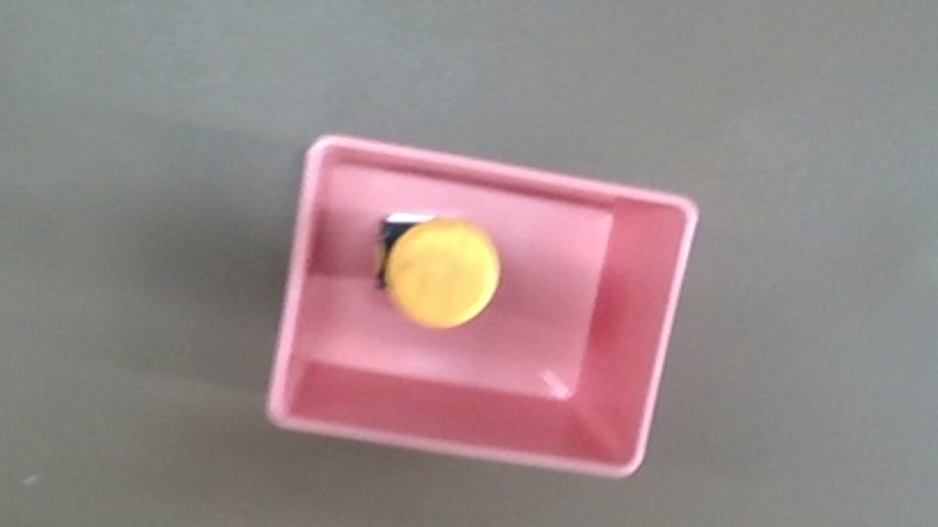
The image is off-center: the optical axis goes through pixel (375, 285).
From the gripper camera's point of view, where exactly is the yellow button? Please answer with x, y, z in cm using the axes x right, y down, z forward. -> (2.4, -0.6, 31.3)
